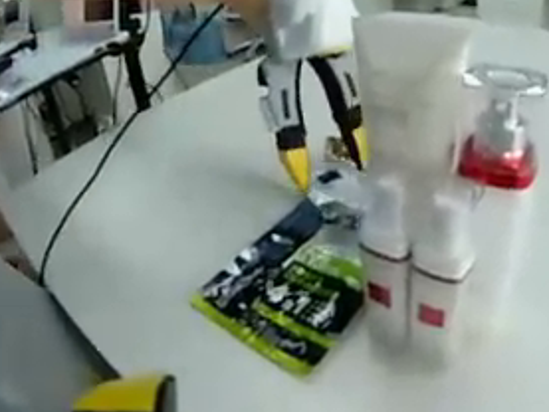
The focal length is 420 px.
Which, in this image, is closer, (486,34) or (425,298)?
(425,298)

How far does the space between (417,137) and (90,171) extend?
0.478 meters

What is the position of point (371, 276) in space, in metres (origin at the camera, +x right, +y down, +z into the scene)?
(0.050, 0.038, 0.214)

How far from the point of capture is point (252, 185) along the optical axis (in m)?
0.430

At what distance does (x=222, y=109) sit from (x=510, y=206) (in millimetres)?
518

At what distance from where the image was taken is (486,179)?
0.168 metres

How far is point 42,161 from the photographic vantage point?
1656mm

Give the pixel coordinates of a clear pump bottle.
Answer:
[496,203]

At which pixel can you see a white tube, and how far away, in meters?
[409,123], 0.187 meters

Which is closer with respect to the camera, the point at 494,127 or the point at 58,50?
the point at 494,127

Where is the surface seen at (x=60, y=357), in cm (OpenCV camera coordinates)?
(-17.9, 11.9, 28.8)

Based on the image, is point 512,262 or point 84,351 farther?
point 84,351

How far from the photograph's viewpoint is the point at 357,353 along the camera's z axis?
244 mm

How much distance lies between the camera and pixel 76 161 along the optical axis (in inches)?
22.63

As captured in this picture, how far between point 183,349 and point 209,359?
22mm

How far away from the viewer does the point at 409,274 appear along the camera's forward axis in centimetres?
19.6

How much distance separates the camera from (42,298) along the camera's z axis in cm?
34.8

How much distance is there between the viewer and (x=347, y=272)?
11.66 inches

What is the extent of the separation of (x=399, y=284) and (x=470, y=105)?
0.313 feet
